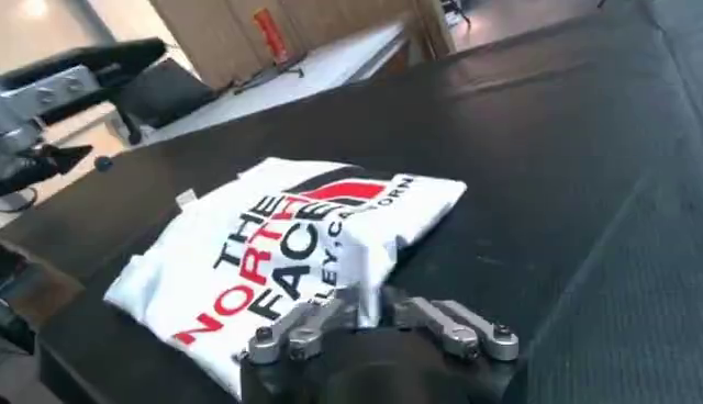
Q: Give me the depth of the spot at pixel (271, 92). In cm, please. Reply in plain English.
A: The depth is 106.7 cm.
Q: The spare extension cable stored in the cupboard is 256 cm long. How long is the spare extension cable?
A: The spare extension cable is 256 cm long.
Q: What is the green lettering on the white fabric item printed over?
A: The lettering on the white fabric isn't green; it is black and red.
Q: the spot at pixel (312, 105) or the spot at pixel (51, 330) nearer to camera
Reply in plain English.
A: It looks like the spot at pixel (51, 330) is nearer.
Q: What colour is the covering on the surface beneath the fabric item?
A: Black
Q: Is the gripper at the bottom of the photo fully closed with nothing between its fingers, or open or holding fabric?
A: Open or holding fabric
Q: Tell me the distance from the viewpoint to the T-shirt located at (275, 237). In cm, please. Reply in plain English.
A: Its depth is about 27.2 cm.
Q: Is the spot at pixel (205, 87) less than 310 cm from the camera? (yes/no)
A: Yes
